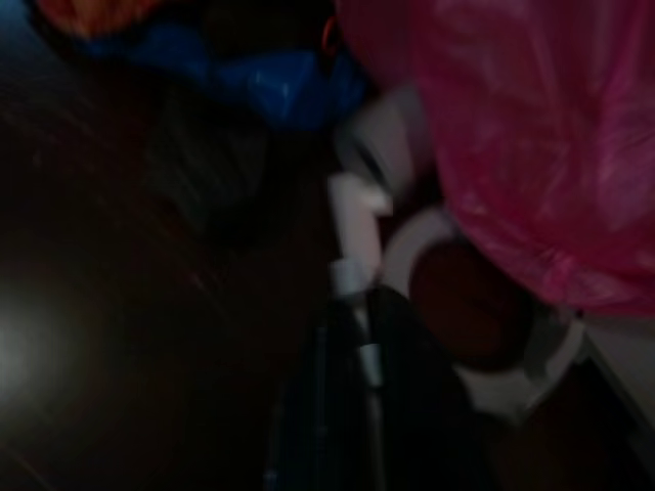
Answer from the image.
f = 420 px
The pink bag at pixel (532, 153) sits 10.7 centimetres from the camera.
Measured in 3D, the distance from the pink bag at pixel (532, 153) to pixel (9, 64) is 17.4 centimetres.
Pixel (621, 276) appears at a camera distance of 11.2 centimetres.
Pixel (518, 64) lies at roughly 9.9 centimetres from the camera.
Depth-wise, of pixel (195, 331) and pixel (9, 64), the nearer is pixel (195, 331).
